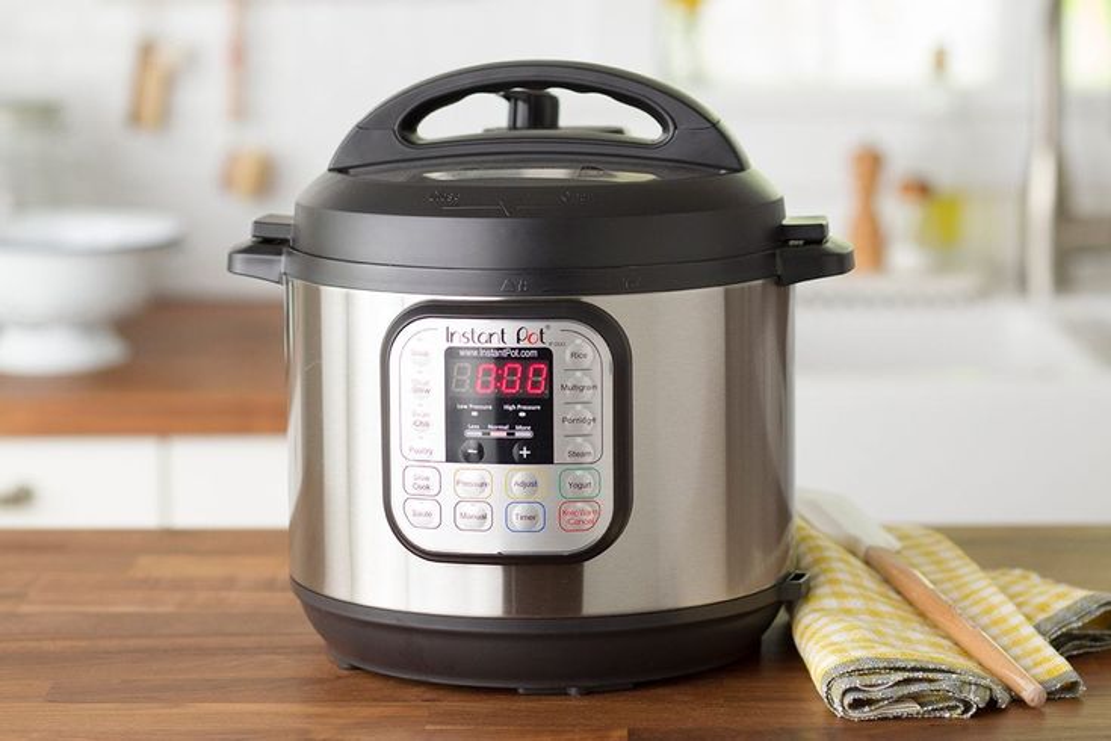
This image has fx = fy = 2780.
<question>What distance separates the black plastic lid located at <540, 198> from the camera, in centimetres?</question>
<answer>137 cm.</answer>
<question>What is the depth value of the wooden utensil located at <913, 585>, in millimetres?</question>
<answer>1506 mm.</answer>
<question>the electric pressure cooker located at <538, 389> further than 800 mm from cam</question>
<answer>Yes.</answer>
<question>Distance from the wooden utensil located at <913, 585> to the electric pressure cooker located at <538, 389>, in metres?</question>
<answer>0.27 m.</answer>
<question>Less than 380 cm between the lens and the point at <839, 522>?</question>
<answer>Yes.</answer>
